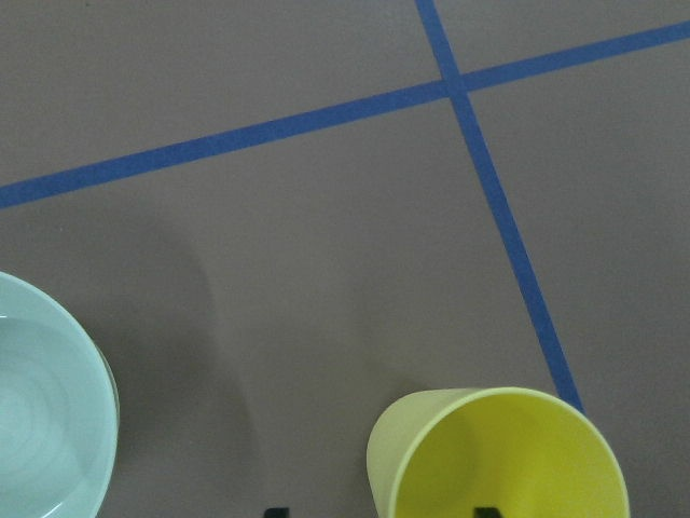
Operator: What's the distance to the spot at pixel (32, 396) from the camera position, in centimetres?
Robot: 20.4 cm
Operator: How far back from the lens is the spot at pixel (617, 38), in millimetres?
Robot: 275 mm
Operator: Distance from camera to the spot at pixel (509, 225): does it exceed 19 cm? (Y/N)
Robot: Y
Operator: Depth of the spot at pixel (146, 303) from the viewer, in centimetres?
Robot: 21.7 cm
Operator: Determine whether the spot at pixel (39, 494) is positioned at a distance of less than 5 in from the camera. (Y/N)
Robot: N
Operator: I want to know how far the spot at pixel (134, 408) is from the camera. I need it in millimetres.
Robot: 210 mm
